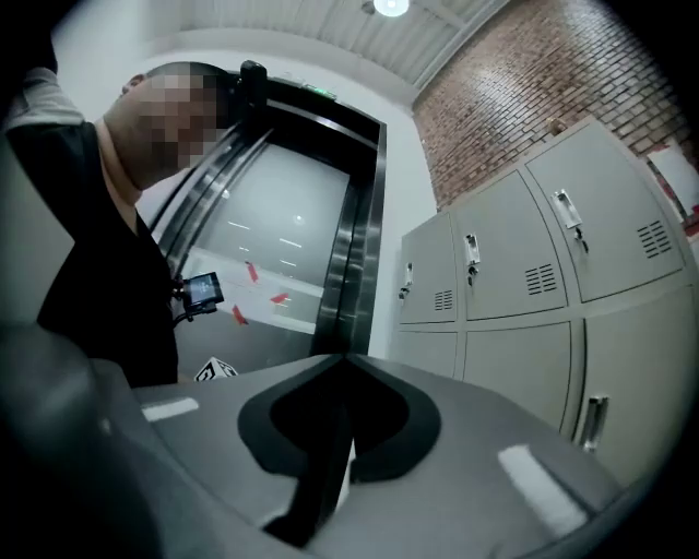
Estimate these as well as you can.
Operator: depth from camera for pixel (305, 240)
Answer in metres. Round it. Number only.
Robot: 0.86
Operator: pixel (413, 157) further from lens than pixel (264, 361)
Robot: Yes
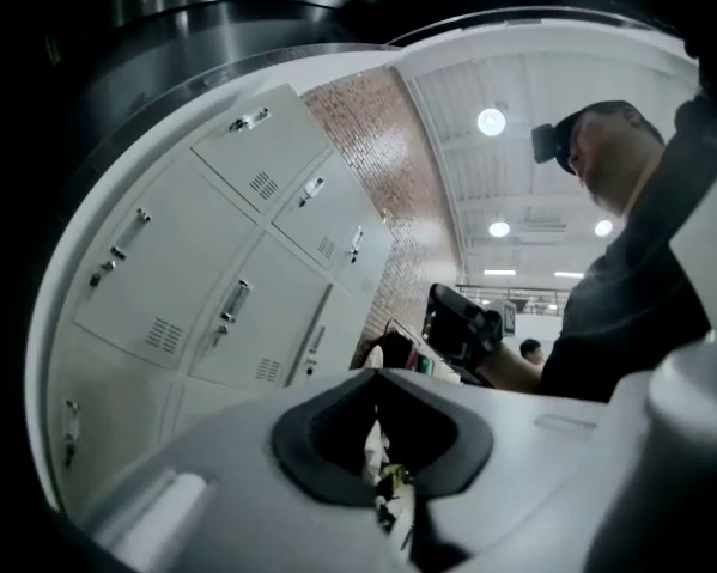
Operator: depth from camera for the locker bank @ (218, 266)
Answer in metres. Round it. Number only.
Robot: 0.36
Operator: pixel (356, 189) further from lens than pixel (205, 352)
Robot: Yes
